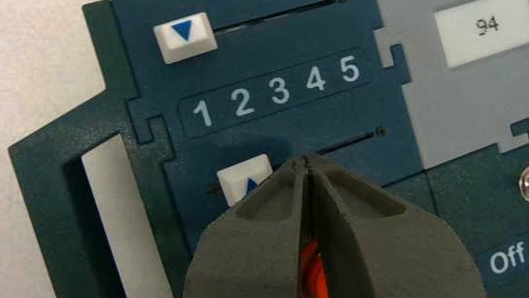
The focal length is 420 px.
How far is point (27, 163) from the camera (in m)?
0.145
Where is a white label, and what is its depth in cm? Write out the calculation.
Position in the image: (485, 26)
Edges: (479, 0), (494, 53)
Apparent size = √((494 − 479)² + (53 − 0)²) = 55 px
True size ≈ 2.4 cm
Distance from the camera = focal length × true size ÷ apparent size = 420 × 2.4 ÷ 55 = 18.3 cm
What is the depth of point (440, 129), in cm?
17.8
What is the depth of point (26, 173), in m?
0.145
